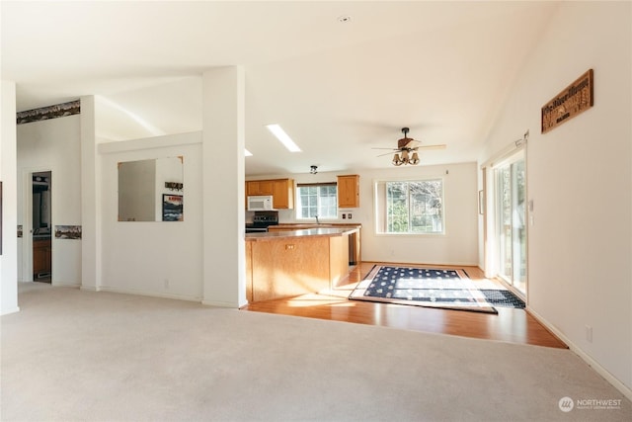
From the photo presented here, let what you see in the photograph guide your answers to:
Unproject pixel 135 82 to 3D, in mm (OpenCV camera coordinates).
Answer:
(-2411, -1718, 3945)

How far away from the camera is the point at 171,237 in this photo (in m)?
3.92

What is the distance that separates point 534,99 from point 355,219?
183 inches

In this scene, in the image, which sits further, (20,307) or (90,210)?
(90,210)

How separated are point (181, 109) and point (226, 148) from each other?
1.86m

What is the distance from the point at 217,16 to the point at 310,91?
1.73 metres

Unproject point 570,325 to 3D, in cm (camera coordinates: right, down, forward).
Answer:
(212, 96, 246)

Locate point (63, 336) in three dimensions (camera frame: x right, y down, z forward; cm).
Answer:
(-230, 114, 269)

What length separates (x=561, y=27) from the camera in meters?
2.59

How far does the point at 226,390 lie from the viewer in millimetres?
1838

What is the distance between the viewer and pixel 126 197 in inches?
167

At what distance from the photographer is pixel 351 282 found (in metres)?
5.05

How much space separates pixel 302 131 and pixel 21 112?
186 inches

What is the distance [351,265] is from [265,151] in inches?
123

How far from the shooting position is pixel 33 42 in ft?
9.57

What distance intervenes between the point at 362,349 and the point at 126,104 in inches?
194

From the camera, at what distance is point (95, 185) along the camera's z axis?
433 cm

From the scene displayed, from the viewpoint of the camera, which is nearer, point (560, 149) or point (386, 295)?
point (560, 149)

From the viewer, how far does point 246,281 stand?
374 centimetres

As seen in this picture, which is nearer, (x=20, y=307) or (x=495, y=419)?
(x=495, y=419)

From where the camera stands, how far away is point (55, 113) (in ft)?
15.3

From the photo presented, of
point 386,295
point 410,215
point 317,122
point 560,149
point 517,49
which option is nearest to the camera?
point 560,149

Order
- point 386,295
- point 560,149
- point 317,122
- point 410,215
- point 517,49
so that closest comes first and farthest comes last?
1. point 560,149
2. point 517,49
3. point 386,295
4. point 317,122
5. point 410,215
